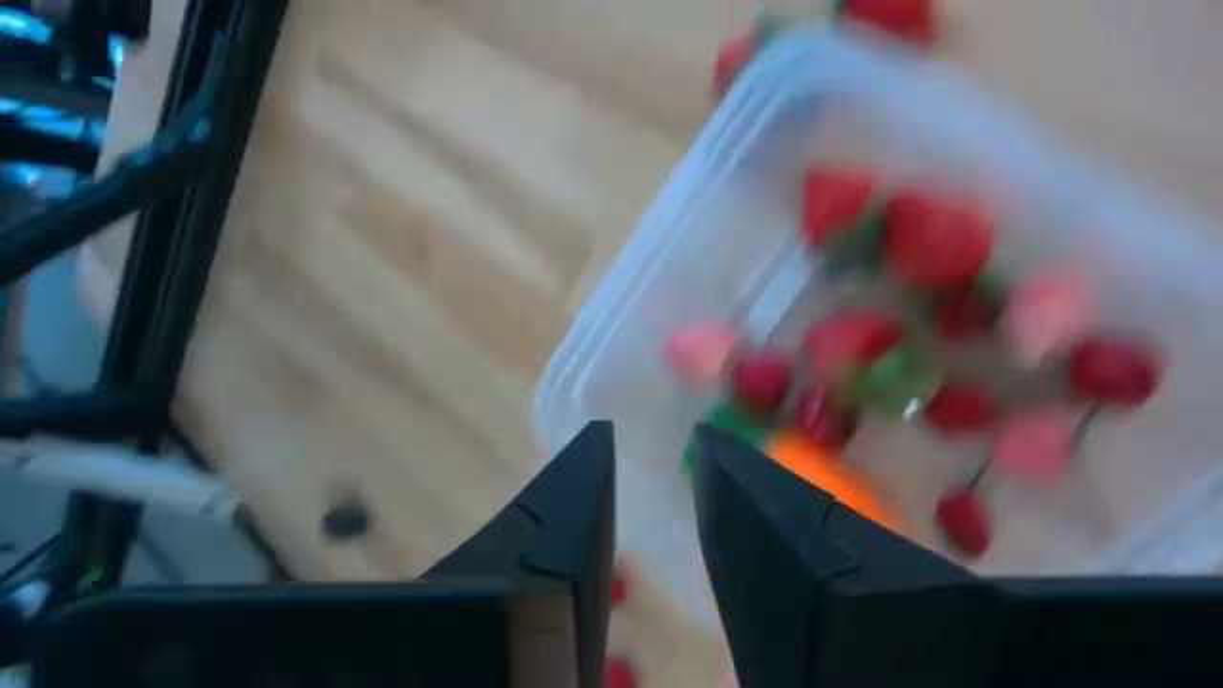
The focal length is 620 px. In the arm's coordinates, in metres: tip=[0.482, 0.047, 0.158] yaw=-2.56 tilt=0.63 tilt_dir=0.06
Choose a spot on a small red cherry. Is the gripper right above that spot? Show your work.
Small red cherry: at (1115, 364)
Going straight down, the gripper lands at: (849, 372)
Offset right in the picture ≈ 0.080 m
Offset up in the picture ≈ 0.007 m
Picture right, in the arm's axes = (cos(yaw), sin(yaw)) = (cos(-2.56), sin(-2.56)) = (-0.836, -0.549)
Picture up, in the arm's axes = (-sin(yaw), cos(yaw)) = (0.549, -0.836)
Move = offset right × picture right + offset up × picture up = 0.080 × (-0.836, -0.549) + 0.007 × (0.549, -0.836) = (-0.063, -0.050) m
Target = tip + move = (0.482, 0.047) + (-0.063, -0.050) = (0.419, -0.003) m
Length of the move = √((-0.063)² + (-0.050)²) = 0.080 m
Lined up (within 0.02 m)? 0.080 ≥ 0.02, so no
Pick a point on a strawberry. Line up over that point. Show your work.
Strawberry: at (941, 230)
Going straight down, the gripper lands at: (849, 372)
Offset right in the picture ≈ 0.029 m
Offset up in the picture ≈ 0.053 m
Picture right, in the arm's axes = (cos(yaw), sin(yaw)) = (cos(-2.56), sin(-2.56)) = (-0.836, -0.549)
Picture up, in the arm's axes = (-sin(yaw), cos(yaw)) = (0.549, -0.836)
Move = offset right × picture right + offset up × picture up = 0.029 × (-0.836, -0.549) + 0.053 × (0.549, -0.836) = (0.005, -0.060) m
Target = tip + move = (0.482, 0.047) + (0.005, -0.060) = (0.487, -0.013) m
Length of the move = √(0.005² + (-0.060)²) = 0.060 m
Lined up before the move (within 0.02 m)? 0.060 ≥ 0.02, so no
